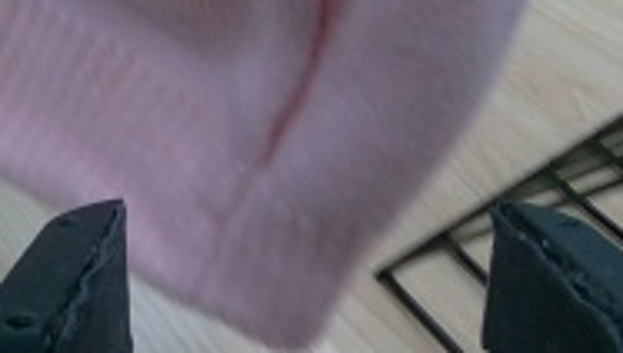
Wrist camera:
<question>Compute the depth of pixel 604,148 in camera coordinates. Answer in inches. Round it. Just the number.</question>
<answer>13</answer>
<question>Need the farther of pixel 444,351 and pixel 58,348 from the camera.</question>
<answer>pixel 444,351</answer>
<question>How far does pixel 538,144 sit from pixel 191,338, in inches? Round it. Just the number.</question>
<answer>7</answer>
